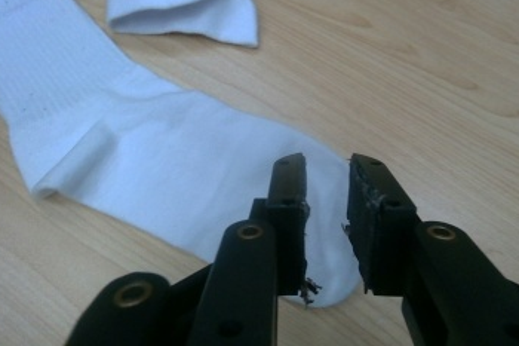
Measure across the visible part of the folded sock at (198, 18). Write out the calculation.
True size ≈ 8.9 cm
Edge pixels: (107, 18), (257, 18)
Size in the image = 257 - 107 = 150 px
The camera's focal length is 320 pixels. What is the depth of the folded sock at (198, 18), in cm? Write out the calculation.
Distance from the camera = focal length · true size / size in the image = 320 · 8.9 / 150 = 19.0 cm
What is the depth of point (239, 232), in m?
0.07
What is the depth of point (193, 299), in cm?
6.5
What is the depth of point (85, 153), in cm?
16.9
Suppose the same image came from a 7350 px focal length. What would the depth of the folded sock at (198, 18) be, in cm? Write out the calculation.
Distance from the camera = focal length · true size / size in the image = 7350 · 8.9 / 150 = 436.1 cm
